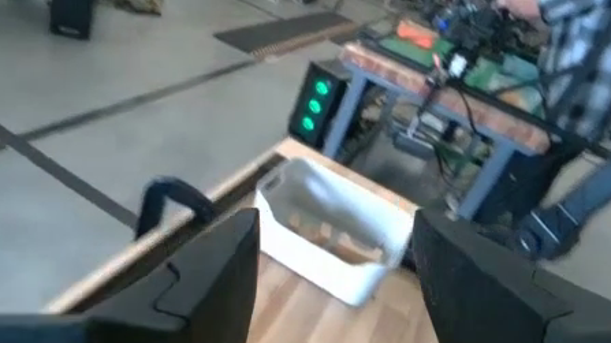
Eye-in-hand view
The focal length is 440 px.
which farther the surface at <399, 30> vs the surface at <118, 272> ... The surface at <399, 30>
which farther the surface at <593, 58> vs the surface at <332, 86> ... The surface at <332, 86>
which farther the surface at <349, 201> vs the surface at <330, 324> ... The surface at <349, 201>
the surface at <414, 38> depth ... 6.8 feet
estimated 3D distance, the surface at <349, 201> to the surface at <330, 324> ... 0.6 feet
